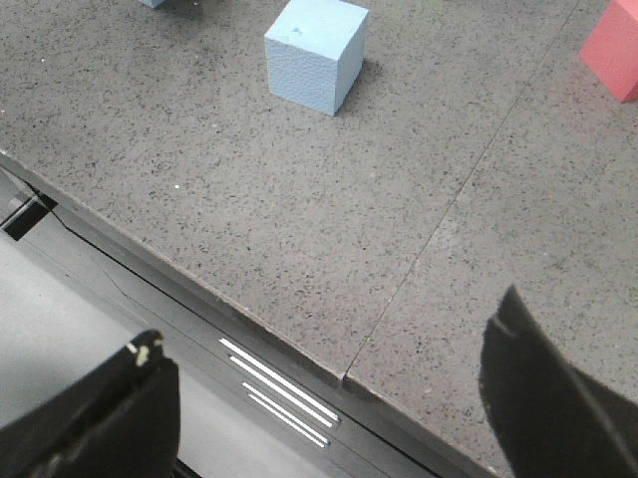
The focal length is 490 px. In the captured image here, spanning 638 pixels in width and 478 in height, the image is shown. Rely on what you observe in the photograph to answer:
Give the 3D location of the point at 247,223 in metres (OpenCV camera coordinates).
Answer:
(-0.049, -0.003, 0.352)

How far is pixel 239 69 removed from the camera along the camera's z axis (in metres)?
0.426

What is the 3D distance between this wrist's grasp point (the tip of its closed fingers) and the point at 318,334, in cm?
20.1

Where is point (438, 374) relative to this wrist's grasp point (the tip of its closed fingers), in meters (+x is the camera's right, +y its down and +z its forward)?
(0.072, 0.059, 0.187)

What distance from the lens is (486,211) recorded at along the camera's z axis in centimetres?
36.2

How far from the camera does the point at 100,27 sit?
1.463ft

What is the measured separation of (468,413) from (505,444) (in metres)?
0.208

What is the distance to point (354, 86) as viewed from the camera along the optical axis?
420mm

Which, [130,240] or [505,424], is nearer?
[505,424]

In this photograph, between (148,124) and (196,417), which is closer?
(148,124)

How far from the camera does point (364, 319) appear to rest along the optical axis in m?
0.320

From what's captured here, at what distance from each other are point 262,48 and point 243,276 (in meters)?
0.221

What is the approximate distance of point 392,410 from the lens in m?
0.301

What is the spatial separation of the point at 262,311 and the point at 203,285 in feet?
0.145

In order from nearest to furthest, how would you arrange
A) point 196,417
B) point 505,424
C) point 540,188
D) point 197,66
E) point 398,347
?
point 505,424, point 398,347, point 540,188, point 197,66, point 196,417

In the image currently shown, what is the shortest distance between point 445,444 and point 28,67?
43.3 cm

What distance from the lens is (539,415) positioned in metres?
0.088

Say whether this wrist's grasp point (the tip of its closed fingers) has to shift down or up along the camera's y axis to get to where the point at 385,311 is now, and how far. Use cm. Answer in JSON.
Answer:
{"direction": "down", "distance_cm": 2.3}

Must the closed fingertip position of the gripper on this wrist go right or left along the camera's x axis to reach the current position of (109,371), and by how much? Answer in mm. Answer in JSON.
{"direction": "left", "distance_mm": 42}

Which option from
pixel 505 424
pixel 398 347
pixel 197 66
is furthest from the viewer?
pixel 197 66

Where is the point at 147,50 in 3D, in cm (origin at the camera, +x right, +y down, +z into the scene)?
(-14.8, -15.5, 43.4)

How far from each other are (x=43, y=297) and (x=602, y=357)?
52.35 inches

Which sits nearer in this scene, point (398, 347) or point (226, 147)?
point (398, 347)

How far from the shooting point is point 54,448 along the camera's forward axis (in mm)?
70

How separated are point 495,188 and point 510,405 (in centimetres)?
29.7

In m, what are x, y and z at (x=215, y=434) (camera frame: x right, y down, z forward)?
(-0.220, 0.456, 1.087)

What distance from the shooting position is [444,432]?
0.287m
